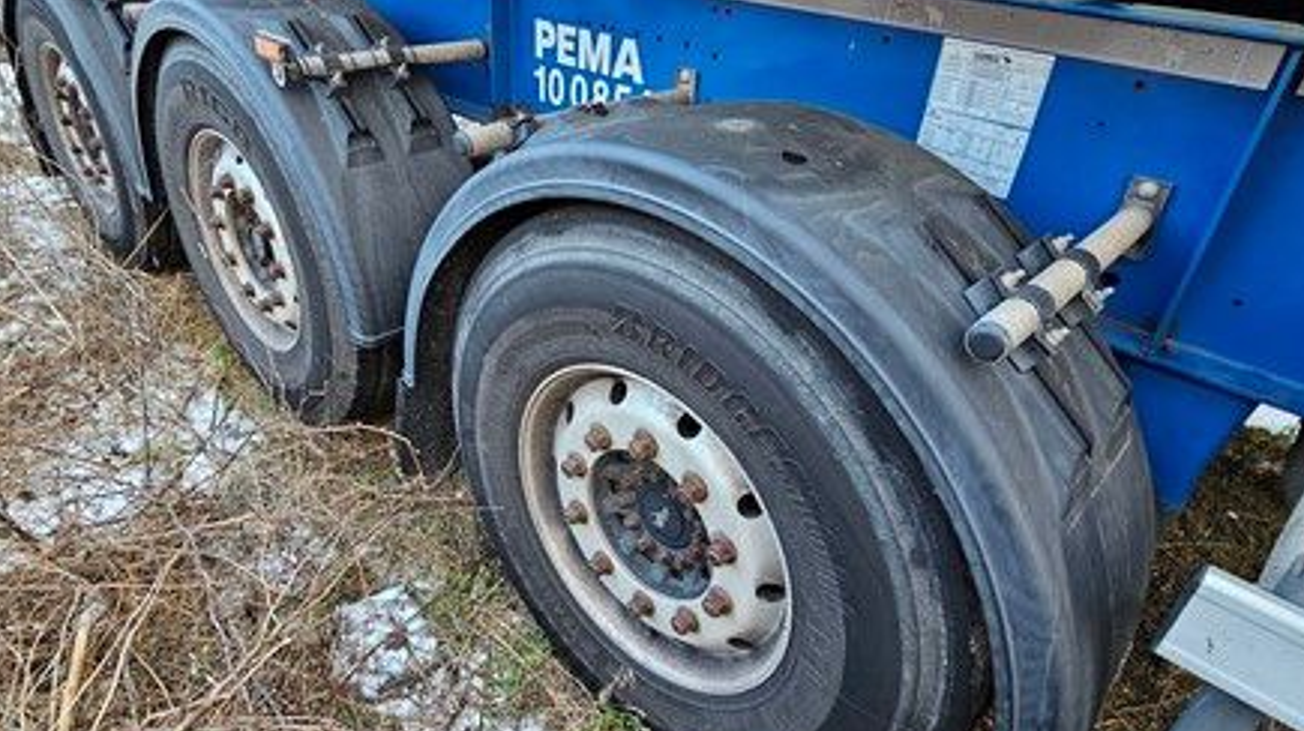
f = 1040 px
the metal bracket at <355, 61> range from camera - 2.1 m.
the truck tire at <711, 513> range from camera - 1.5 m.
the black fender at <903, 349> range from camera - 1.2 m.
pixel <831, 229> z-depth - 1.3 m.
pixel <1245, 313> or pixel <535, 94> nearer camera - Pixel <1245, 313>.
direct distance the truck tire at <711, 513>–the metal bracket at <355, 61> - 1.2 m.
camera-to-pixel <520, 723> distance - 1.9 m.
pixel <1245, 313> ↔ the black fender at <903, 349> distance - 0.5 m.
